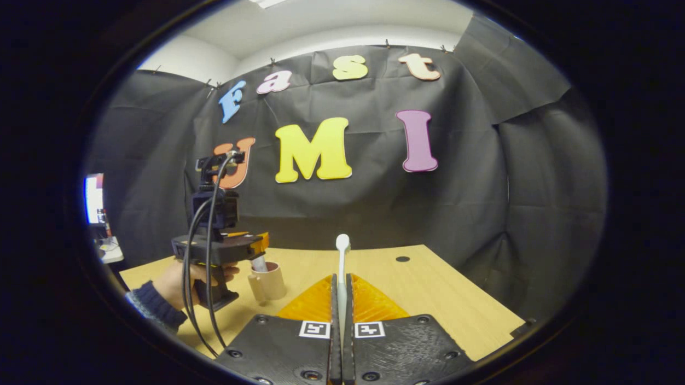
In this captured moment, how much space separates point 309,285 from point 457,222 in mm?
660

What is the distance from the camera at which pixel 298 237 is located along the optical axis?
30.28 inches

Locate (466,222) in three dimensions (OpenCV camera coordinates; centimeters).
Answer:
(55.5, 14.8, 63.1)

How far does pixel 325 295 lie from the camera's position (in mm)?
104

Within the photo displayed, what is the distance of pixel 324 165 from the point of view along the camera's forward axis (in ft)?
2.534

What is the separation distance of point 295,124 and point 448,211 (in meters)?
0.869

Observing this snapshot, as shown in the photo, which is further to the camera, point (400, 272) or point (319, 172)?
point (319, 172)

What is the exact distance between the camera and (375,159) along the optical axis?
72.6 centimetres

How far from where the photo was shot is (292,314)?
0.076 metres

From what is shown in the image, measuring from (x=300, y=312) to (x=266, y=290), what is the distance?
35.0 cm

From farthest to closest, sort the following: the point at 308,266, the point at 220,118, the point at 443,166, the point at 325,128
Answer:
the point at 220,118 > the point at 325,128 > the point at 443,166 > the point at 308,266

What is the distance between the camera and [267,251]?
72.4 centimetres

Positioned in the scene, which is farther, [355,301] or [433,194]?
[433,194]

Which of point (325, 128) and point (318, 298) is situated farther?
point (325, 128)

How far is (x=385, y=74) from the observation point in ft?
2.466

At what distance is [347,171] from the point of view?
2.464 ft

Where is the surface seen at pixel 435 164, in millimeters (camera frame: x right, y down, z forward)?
(390, -137, 657)

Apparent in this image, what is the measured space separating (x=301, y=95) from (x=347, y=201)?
71.0 centimetres

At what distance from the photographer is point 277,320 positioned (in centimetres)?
6.2

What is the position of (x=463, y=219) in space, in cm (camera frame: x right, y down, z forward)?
(54.0, 13.4, 63.6)

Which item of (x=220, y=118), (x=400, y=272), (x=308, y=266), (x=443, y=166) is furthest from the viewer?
(x=220, y=118)

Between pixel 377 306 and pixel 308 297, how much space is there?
0.156ft

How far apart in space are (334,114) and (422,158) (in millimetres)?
484
